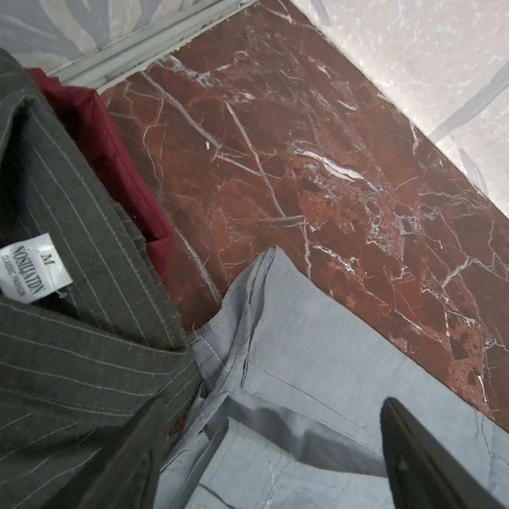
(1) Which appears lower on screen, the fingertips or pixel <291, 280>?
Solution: the fingertips
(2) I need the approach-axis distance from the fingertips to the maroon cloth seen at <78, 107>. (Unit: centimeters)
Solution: 18.9 cm
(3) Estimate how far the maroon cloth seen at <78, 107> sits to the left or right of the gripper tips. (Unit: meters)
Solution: 0.150 m left
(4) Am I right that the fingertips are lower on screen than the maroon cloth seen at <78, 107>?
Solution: yes
